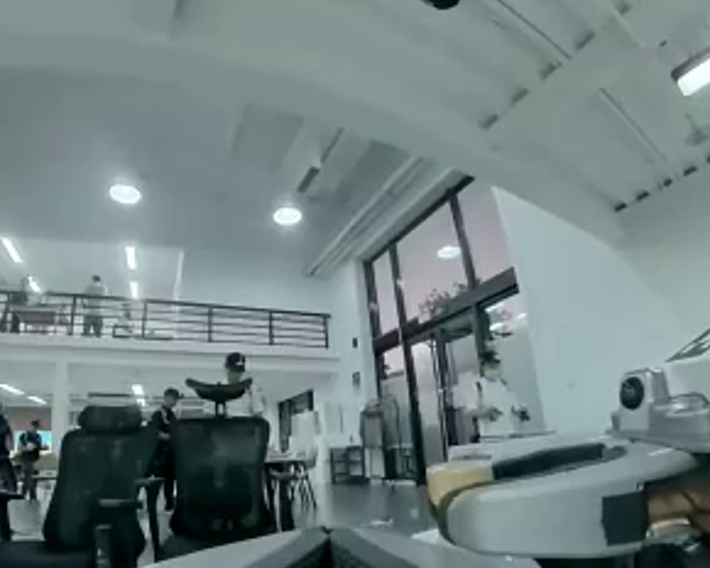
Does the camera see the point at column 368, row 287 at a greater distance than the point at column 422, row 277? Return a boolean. True
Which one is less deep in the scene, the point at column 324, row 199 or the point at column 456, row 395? The point at column 456, row 395
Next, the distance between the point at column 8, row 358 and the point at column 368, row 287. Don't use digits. Six hundred eighty-two centimetres
